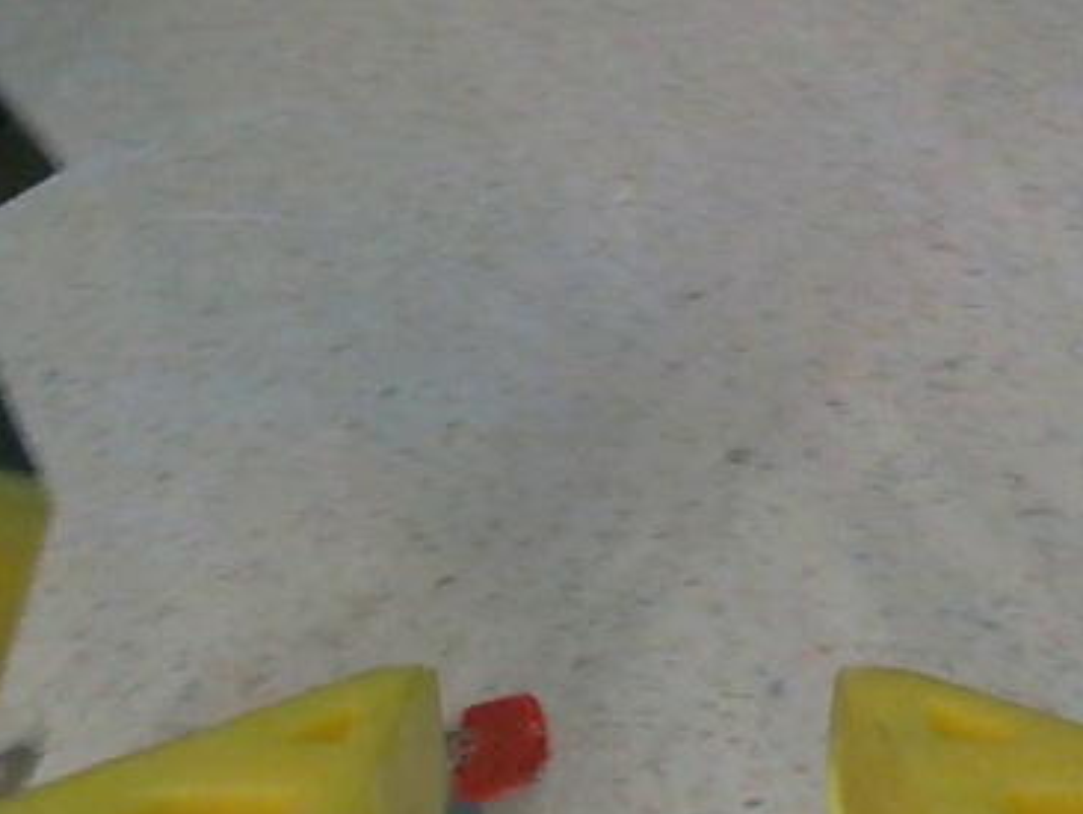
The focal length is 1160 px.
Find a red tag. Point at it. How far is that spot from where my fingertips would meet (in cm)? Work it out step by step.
Where the fingertips would meet: at (634, 723), depth ≈ 9.3 cm
Red tag: at (504, 732), depth ≈ 29.1 cm
Ahead = object depth − fingertip depth = 29.1 − 9.3 = 19.8 cm
Right of the fingertips ≈ -3.0 cm
Down from the fingertips ≈ 7.6 cm
Distance = √(ahead² + right² + down²) = √(19.8² + (-3.0)² + 7.6²) = 21.4 cm
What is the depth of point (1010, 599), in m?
0.306
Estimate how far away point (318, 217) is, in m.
0.435
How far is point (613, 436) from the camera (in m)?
0.355
